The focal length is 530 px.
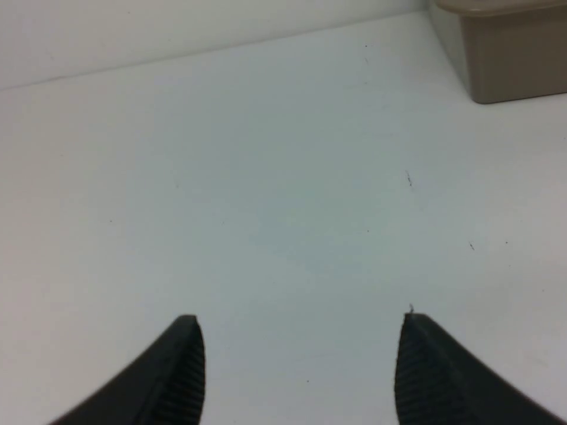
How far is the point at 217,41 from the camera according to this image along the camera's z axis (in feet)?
1.832

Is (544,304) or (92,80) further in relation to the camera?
(92,80)

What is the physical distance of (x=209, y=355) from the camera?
282 mm

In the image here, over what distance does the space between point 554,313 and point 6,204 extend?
1.258 ft

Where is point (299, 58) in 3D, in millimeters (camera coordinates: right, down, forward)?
(16, -148, 515)

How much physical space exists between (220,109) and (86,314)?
224mm

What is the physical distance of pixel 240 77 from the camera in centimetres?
50.7

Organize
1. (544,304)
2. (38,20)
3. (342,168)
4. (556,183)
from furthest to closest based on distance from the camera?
(38,20) > (342,168) > (556,183) > (544,304)

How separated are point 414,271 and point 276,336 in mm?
87

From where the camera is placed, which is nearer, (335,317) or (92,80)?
(335,317)

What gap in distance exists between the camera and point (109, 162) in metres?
0.437

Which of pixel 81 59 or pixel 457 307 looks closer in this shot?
pixel 457 307

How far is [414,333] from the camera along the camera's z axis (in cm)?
10.5

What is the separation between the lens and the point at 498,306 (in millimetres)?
275

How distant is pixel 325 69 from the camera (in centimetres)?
49.2

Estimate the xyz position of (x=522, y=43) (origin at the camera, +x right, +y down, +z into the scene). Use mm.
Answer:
(156, -110, 350)

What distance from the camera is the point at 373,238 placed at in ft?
1.067

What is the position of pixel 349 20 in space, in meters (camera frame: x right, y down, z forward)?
(0.069, -0.199, 0.556)

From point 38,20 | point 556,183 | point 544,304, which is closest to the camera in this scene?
point 544,304

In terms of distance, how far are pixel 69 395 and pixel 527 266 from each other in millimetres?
253

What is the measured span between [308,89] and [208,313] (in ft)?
0.800

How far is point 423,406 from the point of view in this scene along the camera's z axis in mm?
99

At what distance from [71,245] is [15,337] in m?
0.075
